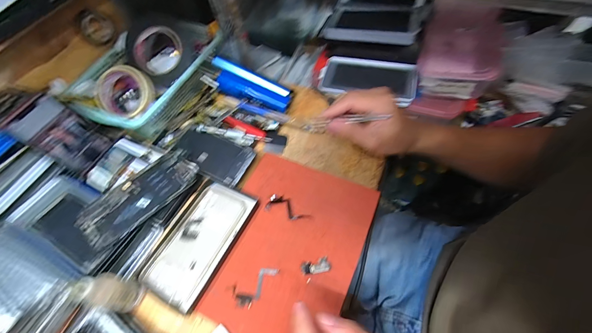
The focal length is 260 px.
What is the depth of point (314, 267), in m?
0.349
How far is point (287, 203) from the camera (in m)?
0.391
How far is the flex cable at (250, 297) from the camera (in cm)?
34.8
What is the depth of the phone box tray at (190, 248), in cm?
39.3
